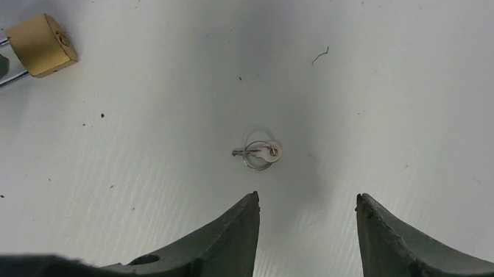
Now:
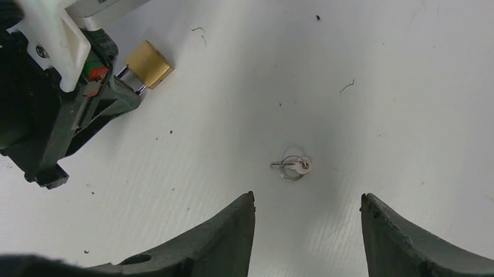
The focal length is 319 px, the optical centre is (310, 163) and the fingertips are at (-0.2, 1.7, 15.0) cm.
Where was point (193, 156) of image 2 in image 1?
[134, 145]
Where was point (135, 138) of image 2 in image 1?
[54, 124]
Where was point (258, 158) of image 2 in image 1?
[215, 145]
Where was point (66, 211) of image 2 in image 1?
out of view
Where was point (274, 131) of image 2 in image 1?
[235, 112]
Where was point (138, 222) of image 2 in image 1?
[70, 229]
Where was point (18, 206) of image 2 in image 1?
out of view
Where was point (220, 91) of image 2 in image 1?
[163, 62]
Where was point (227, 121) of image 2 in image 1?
[175, 100]
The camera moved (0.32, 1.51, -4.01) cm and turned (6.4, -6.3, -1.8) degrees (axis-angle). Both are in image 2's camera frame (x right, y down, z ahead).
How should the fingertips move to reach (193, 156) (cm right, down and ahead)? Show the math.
Match in image 1: (134, 145)
Lens distortion: small
With the camera's turn undone = (134, 145) rotated by (-6.4, 6.3, 1.8) degrees = (178, 176)
Disparity in y = 176 - 156 = 20 px
Pixels from centre = 176 - 163 = 13 px
Depth = (focal length · move down - pixels from centre · move ahead) / disparity = (319 · 1.51 - 13 · (-4.01)) / 20 = (481.69 - (-52.13)) / 20 = 533.82 / 20 = 26.7 cm
Right of the camera = (x - centre x) · depth / focal length = (193 - 310) · 26.7 / 319 = -9.8 cm
Down from the camera = (y - centre y) · depth / focal length = (156 - 163) · 26.7 / 319 = -0.6 cm
From the fingertips = (right, down, depth) - fingertips = (-9.8, -0.6, 26.7) - (-0.2, 1.7, 15.0) = (-9.6, -2.3, 11.7) cm
Between the fingers? no
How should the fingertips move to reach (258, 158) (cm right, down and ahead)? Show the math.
Match in image 1: (215, 145)
Lens distortion: small
With the camera's turn undone = (215, 145) rotated by (-6.4, 6.3, 1.8) degrees = (252, 178)
Disparity in y = 178 - 158 = 20 px
Pixels from centre = 178 - 163 = 15 px
Depth = (focal length · move down - pixels from centre · move ahead) / disparity = (319 · 1.51 - 15 · (-4.01)) / 20 = (481.69 - (-60.15)) / 20 = 541.84 / 20 = 27.1 cm
Right of the camera = (x - centre x) · depth / focal length = (258 - 310) · 27.1 / 319 = -4.4 cm
Down from the camera = (y - centre y) · depth / focal length = (158 - 163) · 27.1 / 319 = -0.4 cm
From the fingertips = (right, down, depth) - fingertips = (-4.4, -0.4, 27.1) - (-0.2, 1.7, 15.0) = (-4.2, -2.1, 12.1) cm
Between the fingers? no
